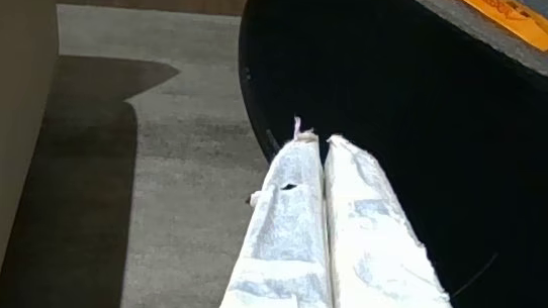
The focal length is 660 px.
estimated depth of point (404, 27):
65.5cm
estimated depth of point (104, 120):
114.9cm
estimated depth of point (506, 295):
40.8cm
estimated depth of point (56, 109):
115.5cm
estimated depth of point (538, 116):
56.5cm
